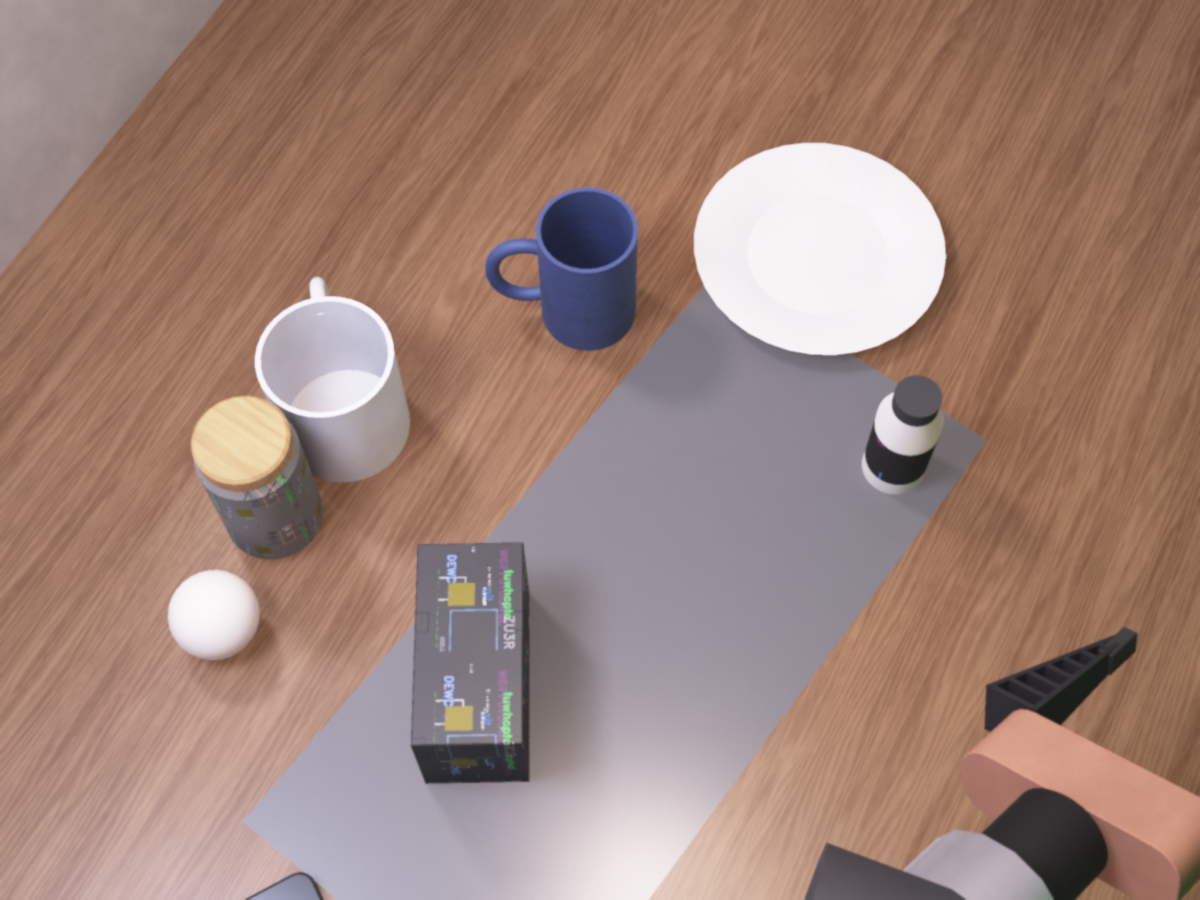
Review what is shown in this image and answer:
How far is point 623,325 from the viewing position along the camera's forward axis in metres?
1.149

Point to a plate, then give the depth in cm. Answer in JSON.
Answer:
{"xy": [819, 248], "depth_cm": 119.1}

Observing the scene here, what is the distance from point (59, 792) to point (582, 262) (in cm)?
49.9

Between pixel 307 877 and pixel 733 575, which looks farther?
pixel 733 575

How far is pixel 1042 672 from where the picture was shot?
35.49 inches

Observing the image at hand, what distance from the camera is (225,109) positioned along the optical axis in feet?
4.115

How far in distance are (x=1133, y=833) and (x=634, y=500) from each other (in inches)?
16.75

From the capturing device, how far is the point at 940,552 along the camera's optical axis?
109.0 cm

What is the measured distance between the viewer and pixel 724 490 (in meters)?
1.110

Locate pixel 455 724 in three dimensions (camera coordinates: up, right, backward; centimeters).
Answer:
(-15.9, -8.4, -95.1)

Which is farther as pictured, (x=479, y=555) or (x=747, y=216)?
(x=747, y=216)

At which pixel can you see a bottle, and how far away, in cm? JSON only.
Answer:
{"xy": [904, 436], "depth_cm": 104.0}

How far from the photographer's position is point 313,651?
106.2 cm

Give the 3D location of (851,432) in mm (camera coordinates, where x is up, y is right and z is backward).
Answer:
(12, 173, -1129)

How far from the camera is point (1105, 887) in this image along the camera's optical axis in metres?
0.993

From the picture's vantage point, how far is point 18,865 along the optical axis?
1.002 metres

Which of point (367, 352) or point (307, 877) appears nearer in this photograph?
point (307, 877)

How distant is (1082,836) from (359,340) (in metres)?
0.570

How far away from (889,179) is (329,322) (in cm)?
42.5
